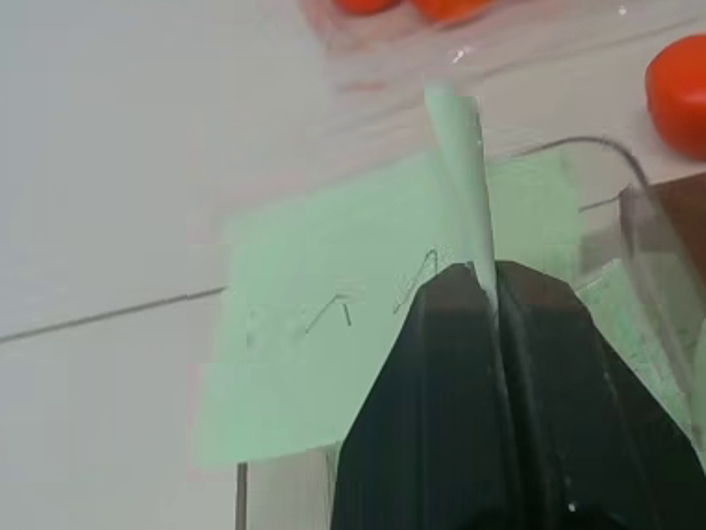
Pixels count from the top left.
**Question:** Am I right that the surface at (356, 80) is closer to the camera than the green note seen at (460, 167), or not? Answer yes or no.
**Answer:** No.

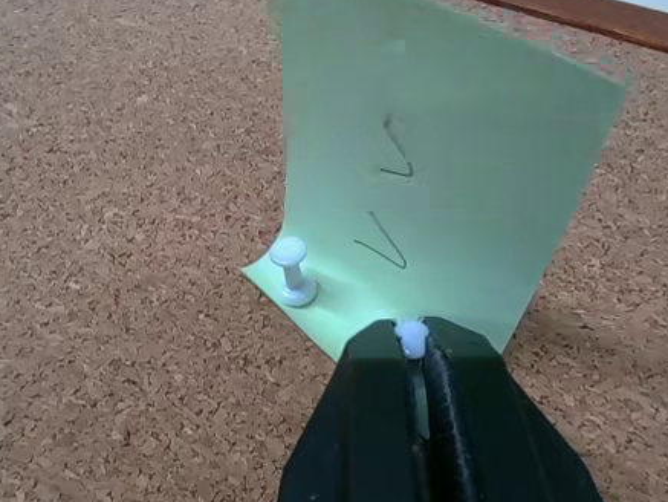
**Question:** Am I right that the green note seen at (434, 172) is closer to the camera than the surface at (246, 130), or not? Answer yes or no.
**Answer:** Yes.

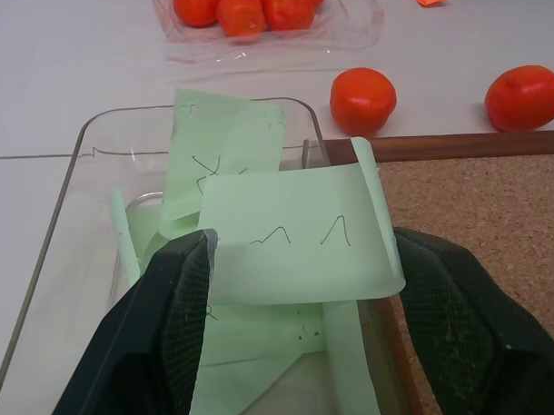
**Question:** Am I right that the surface at (443, 156) is closer to the camera than the surface at (74, 274), or not? Answer yes or no.
**Answer:** No.

